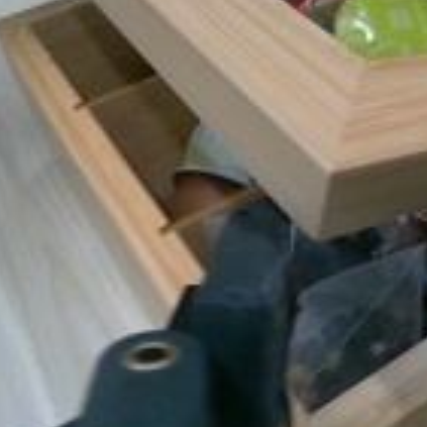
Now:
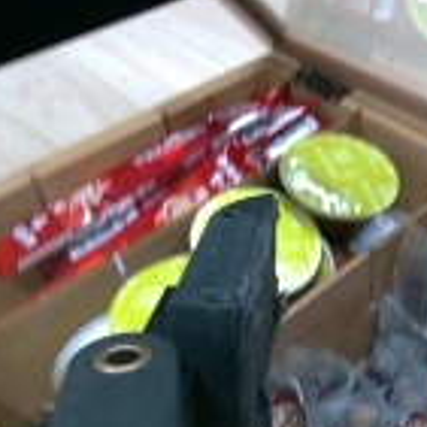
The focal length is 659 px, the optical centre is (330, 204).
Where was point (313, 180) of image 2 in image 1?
out of view
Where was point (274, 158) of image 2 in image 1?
out of view
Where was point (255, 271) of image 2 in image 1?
on the gripper
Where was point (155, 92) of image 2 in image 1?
out of view
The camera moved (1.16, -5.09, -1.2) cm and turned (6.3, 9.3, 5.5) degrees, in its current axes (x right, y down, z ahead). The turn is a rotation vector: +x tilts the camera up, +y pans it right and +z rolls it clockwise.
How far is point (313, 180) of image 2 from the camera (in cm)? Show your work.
Same point in image 1: out of view, so can't triangulate
Depth by eye ≈ 28.3 cm
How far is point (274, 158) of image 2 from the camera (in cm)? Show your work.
Same point in image 1: out of view, so can't triangulate
Depth by eye ≈ 29.8 cm
